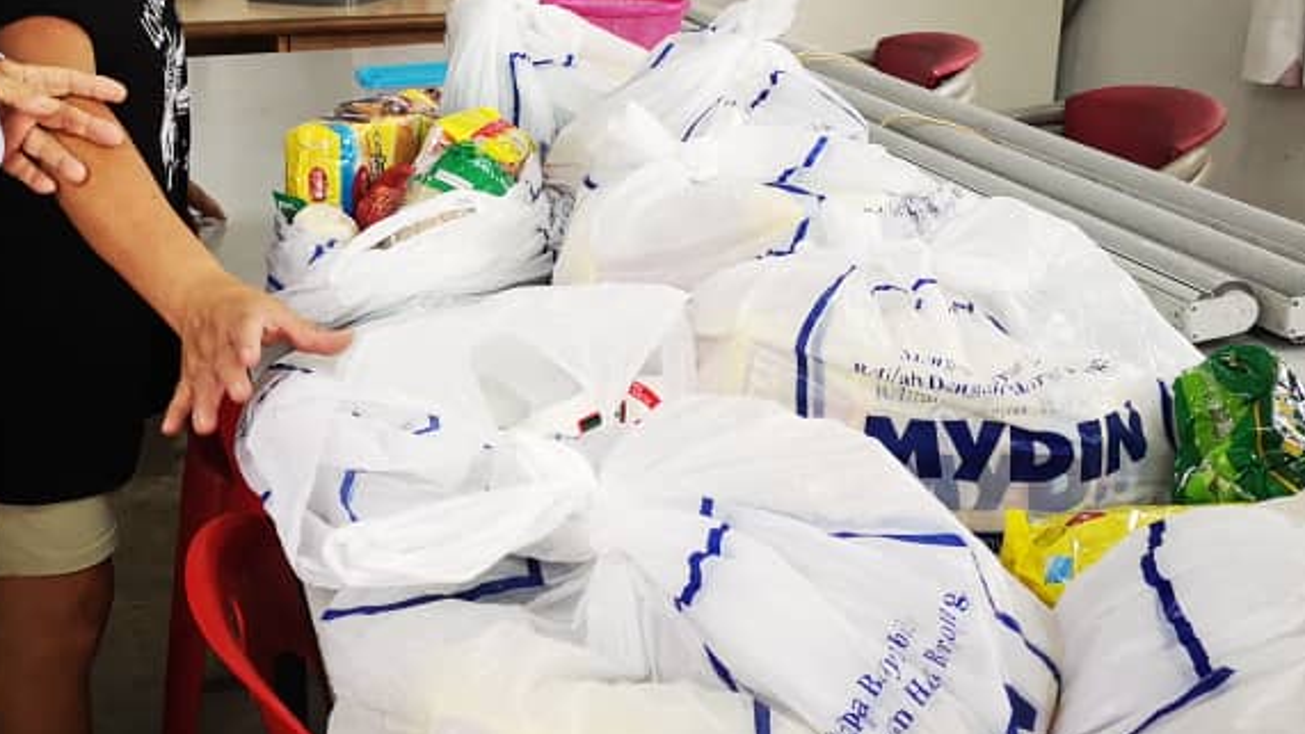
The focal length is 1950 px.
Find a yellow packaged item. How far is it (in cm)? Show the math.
Pixel: (1068, 543)
Edges: (1004, 563), (1171, 508)
Apparent size = √((1171 − 1004)² + (563 − 508)²) = 176 px
Physical size ≈ 10.6 cm
Distance from the camera = focal length × physical size / apparent size = 1950 × 10.6 / 176 = 117.4 cm
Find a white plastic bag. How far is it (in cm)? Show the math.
Pixel: (965, 360)
Edges: (695, 300), (1166, 405)
Apparent size = √((1166 − 695)² + (405 − 300)²) = 483 px
Physical size ≈ 32.3 cm
Distance from the camera = focal length × physical size / apparent size = 1950 × 32.3 / 483 = 130.4 cm
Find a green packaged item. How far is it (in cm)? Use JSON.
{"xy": [1246, 431], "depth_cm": 123.5}
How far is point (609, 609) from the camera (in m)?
1.037
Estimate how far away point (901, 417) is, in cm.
128.2
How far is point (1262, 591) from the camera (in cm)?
98.9
